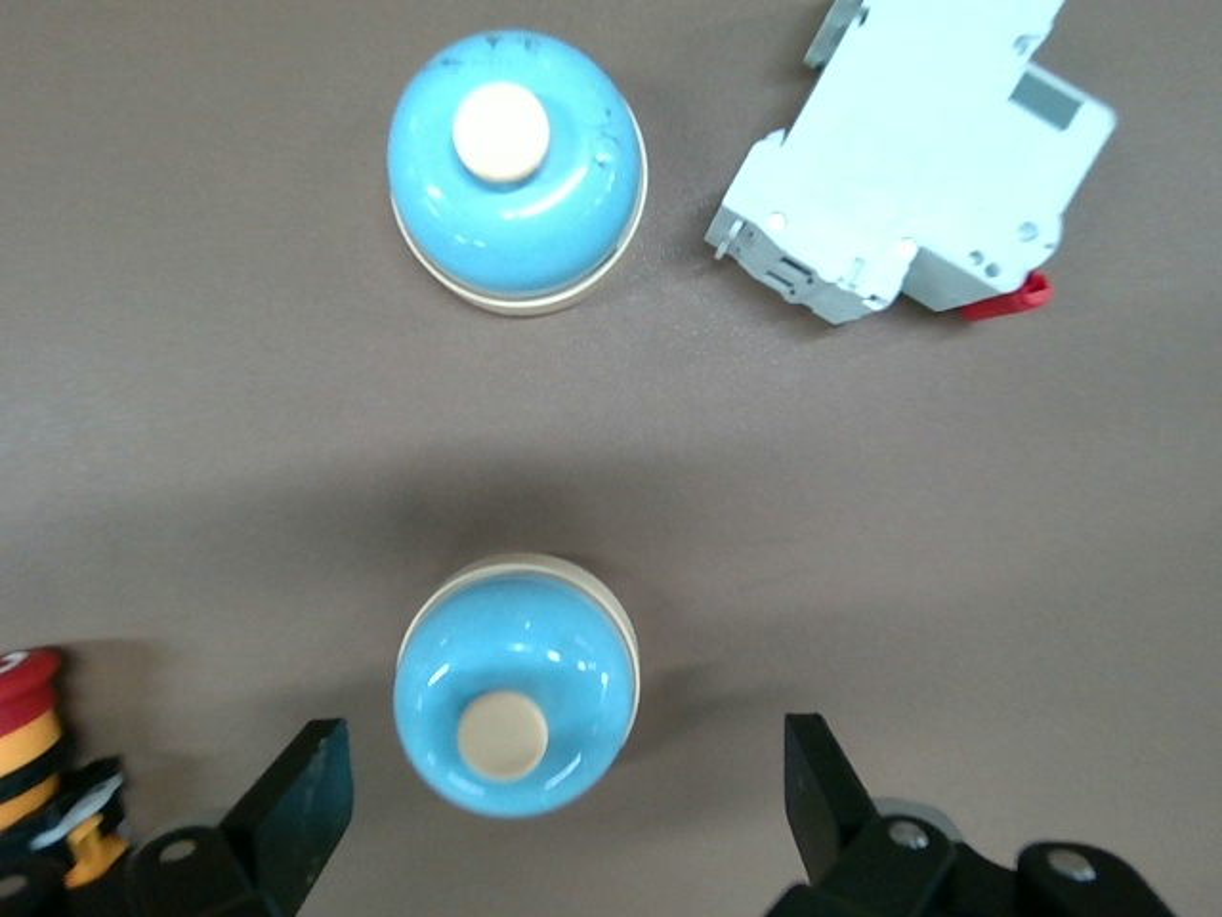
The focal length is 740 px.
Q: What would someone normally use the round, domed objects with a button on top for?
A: Ringing to get attention
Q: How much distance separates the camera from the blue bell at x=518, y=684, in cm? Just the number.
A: 16.6
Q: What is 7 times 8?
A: 7 times 8 is 56.
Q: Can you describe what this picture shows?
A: Two blue call bells, a white circuit breaker with a red lever and part of a red, yellow and black object sit on a brownish-grey surface, with black gripper jaws at the bottom edge.
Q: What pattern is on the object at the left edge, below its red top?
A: It has yellow-orange and black stripes.
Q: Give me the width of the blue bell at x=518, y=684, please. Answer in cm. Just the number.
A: 5.8
